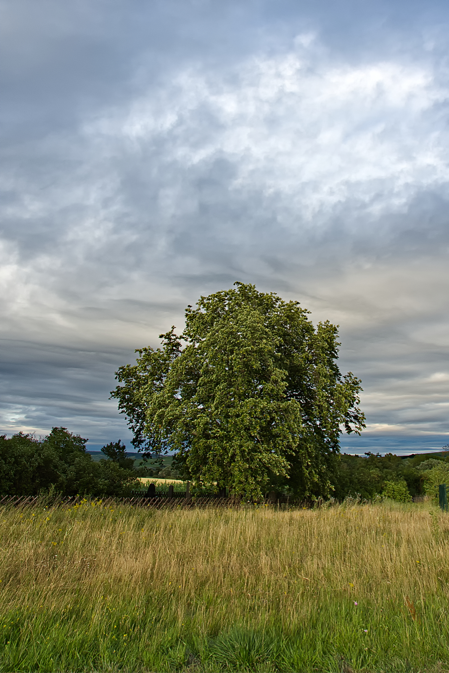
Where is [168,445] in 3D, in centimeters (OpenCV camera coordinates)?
(-282, 550, 2098)

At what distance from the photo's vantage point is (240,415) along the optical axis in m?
19.0

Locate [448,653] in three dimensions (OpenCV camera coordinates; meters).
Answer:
(2.15, 3.03, 3.97)

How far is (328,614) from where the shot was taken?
486cm

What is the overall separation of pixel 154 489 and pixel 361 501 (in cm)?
1279

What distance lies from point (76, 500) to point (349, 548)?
8.08 m

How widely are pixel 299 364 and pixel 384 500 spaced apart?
7.53 m

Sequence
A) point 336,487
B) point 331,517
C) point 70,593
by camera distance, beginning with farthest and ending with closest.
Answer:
point 336,487
point 331,517
point 70,593

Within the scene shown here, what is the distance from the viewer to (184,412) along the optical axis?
19766mm

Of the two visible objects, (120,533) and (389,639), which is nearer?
(389,639)

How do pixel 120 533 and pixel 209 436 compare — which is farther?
pixel 209 436

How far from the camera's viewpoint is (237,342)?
20.0m

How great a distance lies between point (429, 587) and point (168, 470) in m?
50.0

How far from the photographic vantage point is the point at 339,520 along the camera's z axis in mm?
10961

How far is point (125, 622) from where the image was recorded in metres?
4.63

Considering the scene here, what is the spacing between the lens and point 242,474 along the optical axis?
18703 mm

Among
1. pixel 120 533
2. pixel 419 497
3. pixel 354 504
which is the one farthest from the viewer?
pixel 419 497

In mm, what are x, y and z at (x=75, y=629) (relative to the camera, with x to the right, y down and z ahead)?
(-1597, 3143, 4445)

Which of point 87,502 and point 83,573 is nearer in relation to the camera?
point 83,573

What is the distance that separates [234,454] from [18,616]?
16.0m

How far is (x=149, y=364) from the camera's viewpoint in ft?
78.4

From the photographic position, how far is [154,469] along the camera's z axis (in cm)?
3197

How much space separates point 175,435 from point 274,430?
15.4ft
